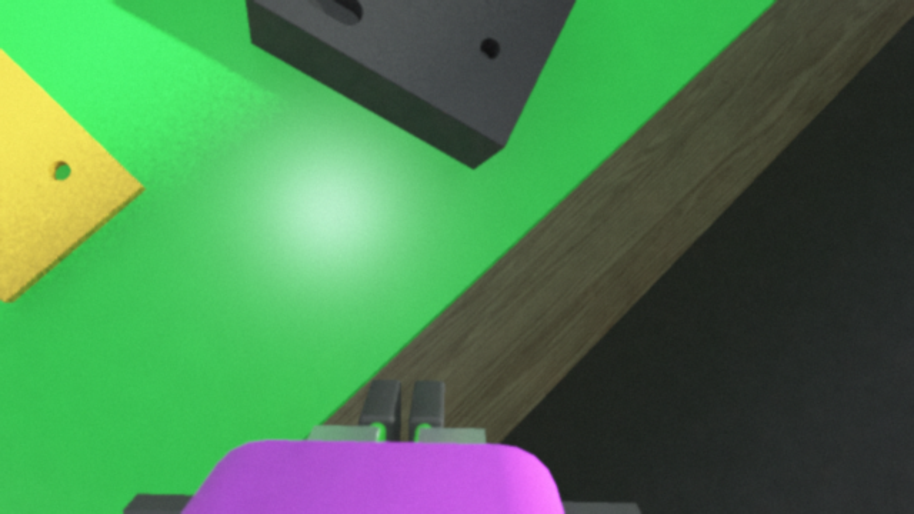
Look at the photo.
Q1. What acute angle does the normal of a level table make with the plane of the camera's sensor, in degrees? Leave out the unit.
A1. 74

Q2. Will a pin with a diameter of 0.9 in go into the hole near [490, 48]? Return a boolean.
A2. false

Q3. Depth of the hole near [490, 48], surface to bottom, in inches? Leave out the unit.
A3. 0.8

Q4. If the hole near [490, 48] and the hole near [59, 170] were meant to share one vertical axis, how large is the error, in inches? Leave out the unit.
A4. 9.1

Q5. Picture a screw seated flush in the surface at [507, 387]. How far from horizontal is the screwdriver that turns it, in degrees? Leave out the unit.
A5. 90

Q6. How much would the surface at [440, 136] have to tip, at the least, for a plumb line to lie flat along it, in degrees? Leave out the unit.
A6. 0

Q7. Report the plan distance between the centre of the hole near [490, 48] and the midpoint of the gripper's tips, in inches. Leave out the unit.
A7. 7.3

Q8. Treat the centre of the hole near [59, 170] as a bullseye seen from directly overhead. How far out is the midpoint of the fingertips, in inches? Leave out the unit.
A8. 7.0

